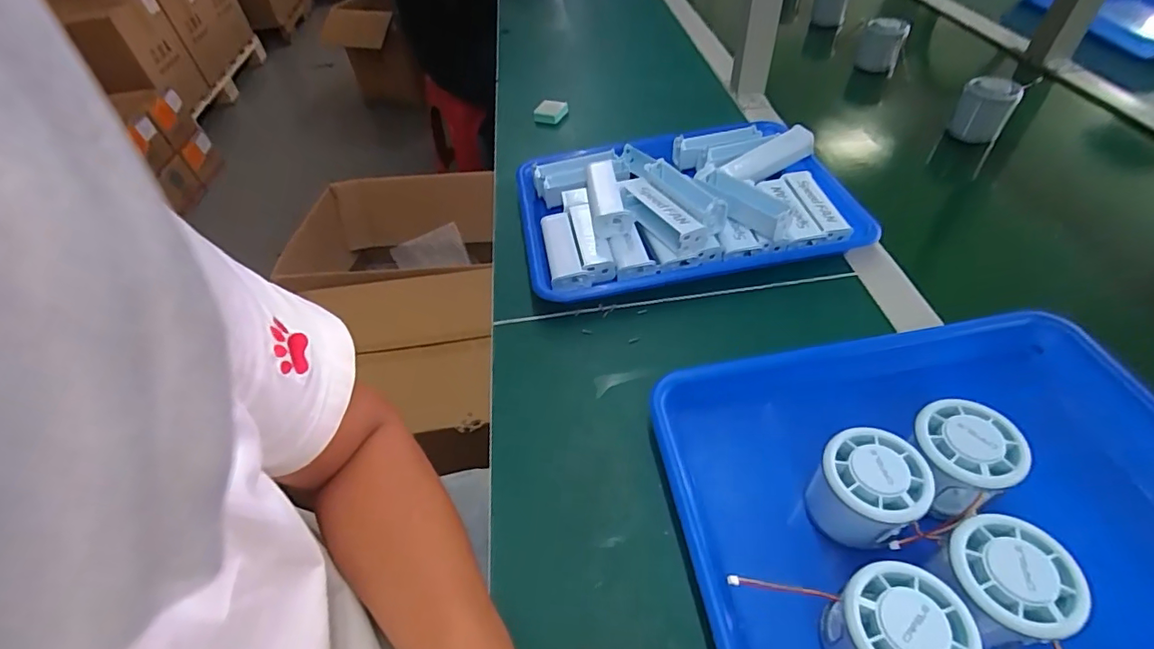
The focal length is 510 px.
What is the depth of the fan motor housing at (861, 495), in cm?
31.5
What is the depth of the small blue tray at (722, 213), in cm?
54.9
